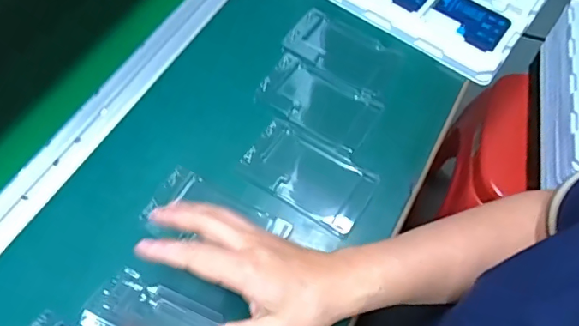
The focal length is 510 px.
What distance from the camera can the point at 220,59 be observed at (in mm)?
575

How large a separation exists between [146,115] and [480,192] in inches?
21.97

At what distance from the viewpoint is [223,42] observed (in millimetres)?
594

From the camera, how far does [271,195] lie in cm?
48.5

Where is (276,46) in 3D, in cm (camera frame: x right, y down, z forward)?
(-1.5, -13.3, 57.9)

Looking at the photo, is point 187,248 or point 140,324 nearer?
point 187,248

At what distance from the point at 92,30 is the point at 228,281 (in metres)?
0.771

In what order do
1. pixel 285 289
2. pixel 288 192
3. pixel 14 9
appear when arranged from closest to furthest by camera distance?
1. pixel 285 289
2. pixel 288 192
3. pixel 14 9

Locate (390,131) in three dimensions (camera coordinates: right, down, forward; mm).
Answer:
(106, -33, 526)

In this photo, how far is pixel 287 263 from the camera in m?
0.363

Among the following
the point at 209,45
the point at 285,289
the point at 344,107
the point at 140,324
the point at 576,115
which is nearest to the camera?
the point at 285,289

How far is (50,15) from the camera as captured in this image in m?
0.929

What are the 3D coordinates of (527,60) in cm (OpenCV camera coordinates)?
(44.7, -19.2, 95.0)

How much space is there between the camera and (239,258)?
359 millimetres

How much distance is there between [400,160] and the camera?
510mm

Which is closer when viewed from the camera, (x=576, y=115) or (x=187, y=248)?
(x=187, y=248)

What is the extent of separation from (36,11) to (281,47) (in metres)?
0.583

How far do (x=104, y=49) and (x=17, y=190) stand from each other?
0.585 m

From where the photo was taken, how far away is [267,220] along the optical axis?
474 mm

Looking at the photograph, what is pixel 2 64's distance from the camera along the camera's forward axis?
36.99 inches

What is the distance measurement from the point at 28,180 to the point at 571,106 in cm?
68.6

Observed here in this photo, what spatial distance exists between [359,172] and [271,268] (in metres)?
0.178
